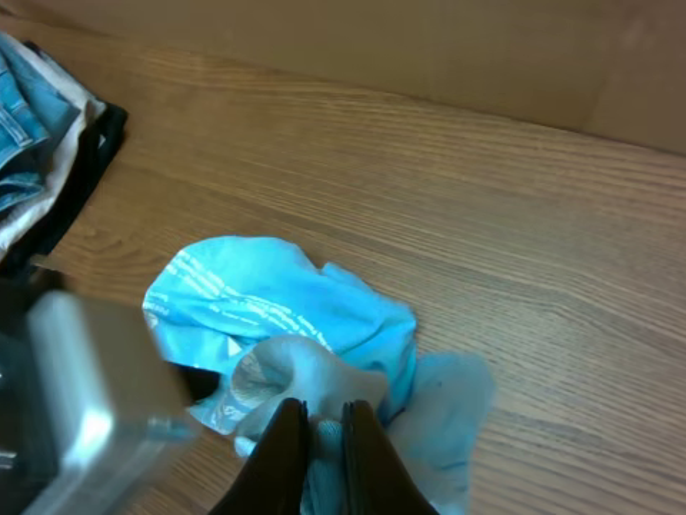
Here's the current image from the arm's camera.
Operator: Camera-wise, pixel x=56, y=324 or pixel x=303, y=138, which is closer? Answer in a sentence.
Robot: The closer one is pixel x=56, y=324.
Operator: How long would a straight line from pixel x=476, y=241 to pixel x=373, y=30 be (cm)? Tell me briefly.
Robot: Somewhere around 21.0 cm.
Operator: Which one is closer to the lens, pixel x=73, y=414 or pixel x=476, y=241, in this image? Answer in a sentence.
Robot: Pixel x=73, y=414 sits closer.
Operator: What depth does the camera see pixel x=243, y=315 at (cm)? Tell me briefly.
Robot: About 38.6 cm.
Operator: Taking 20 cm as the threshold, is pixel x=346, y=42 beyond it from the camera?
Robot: yes
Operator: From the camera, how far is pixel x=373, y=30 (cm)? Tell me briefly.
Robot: About 41.0 cm from the camera.
